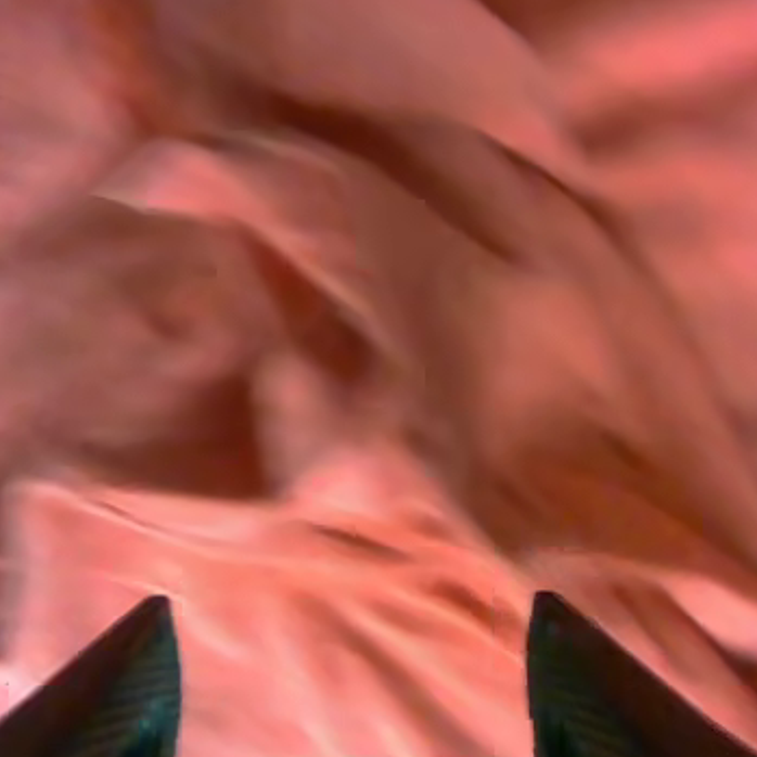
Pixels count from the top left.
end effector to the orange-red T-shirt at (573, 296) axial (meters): 0.067
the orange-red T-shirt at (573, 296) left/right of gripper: right
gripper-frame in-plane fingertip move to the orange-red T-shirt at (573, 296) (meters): right by 0.045; up by 0.025
